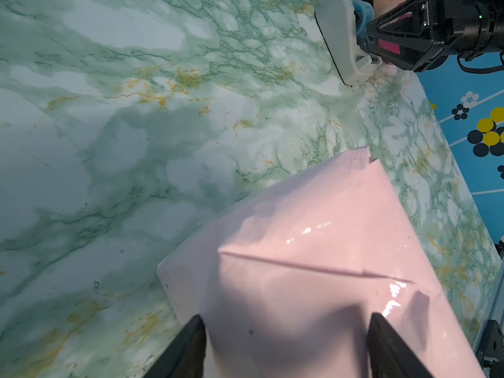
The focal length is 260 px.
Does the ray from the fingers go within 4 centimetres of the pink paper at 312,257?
yes
